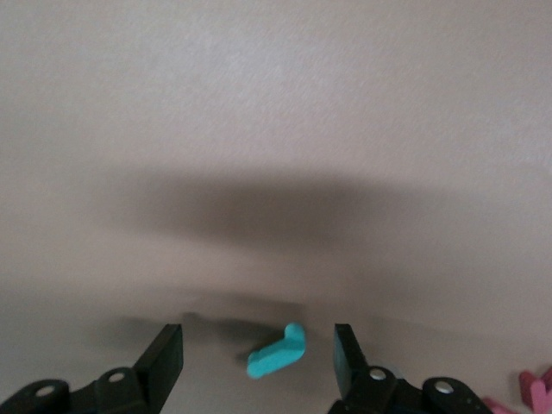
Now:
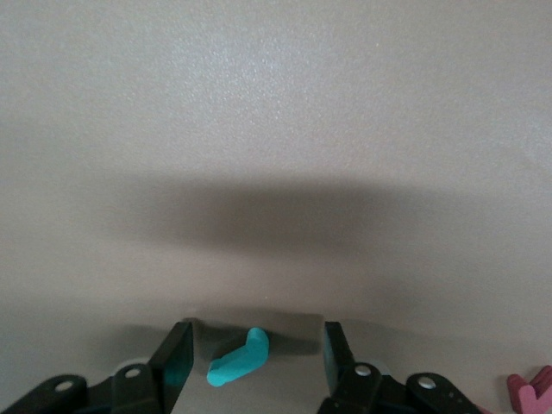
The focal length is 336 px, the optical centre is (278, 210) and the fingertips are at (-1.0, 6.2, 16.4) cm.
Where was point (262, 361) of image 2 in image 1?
[299, 355]
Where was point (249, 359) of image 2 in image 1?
[287, 352]
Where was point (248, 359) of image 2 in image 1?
[286, 352]
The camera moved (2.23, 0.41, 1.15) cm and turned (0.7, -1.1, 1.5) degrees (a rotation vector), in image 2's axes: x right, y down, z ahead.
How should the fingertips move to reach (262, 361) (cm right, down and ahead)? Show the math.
In image 1: (299, 355)
Lens distortion: small
Without the rotation = (299, 355) rotated by (-0.7, 1.1, -1.5) degrees = (309, 359)
Disparity in x = 309 - 262 = 47 px
Pixels from centre = 309 - 278 = 31 px
Depth = (focal length · move right - pixels from centre · move ahead) / disparity = (336 · 2.23 - 31 · 1.15) / 47 = (749.28 - 35.65) / 47 = 713.63 / 47 = 15.2 cm
Right of the camera = (x - centre x) · depth / focal length = (262 - 278) · 15.2 / 336 = -0.7 cm
Down from the camera = (y - centre y) · depth / focal length = (361 - 210) · 15.2 / 336 = 6.8 cm
Offset = (right, down, depth) - fingertips = (-0.7, 6.8, 15.2) - (-1.0, 6.2, 16.4) = (0.3, 0.6, -1.2) cm
Between the fingers? yes
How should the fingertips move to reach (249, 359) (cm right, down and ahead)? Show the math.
In image 1: (287, 352)
Lens distortion: small
Without the rotation = (287, 352) rotated by (-0.7, 1.1, -1.5) degrees = (297, 357)
Disparity in x = 297 - 249 = 48 px
Pixels from centre = 297 - 278 = 19 px
Depth = (focal length · move right - pixels from centre · move ahead) / disparity = (336 · 2.23 - 19 · 1.15) / 48 = (749.28 - 21.85) / 48 = 727.43 / 48 = 15.2 cm
Right of the camera = (x - centre x) · depth / focal length = (249 - 278) · 15.2 / 336 = -1.3 cm
Down from the camera = (y - centre y) · depth / focal length = (359 - 210) · 15.2 / 336 = 6.7 cm
Offset = (right, down, depth) - fingertips = (-1.3, 6.7, 15.2) - (-1.0, 6.2, 16.4) = (-0.3, 0.5, -1.2) cm
Between the fingers? yes
